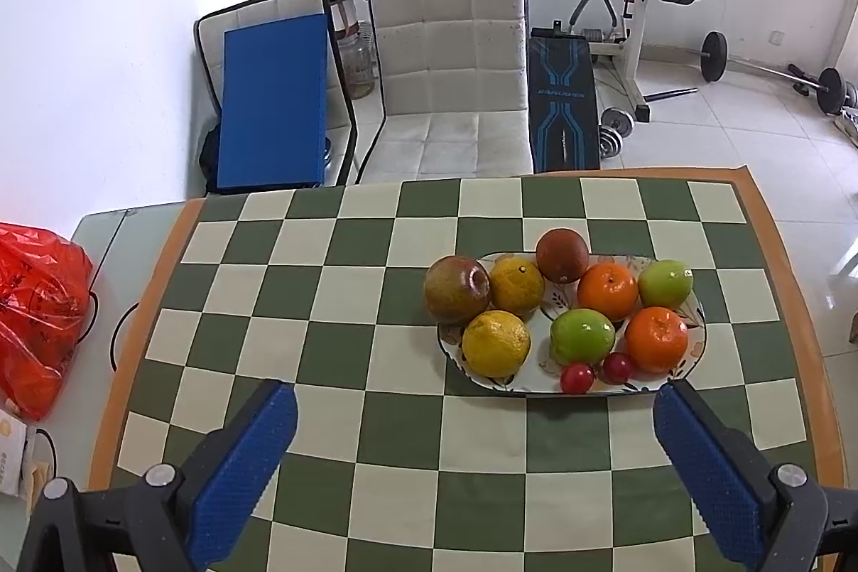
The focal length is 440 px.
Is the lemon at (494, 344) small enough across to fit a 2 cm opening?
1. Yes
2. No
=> 2
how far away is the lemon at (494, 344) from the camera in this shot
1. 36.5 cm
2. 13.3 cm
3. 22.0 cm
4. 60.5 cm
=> 1
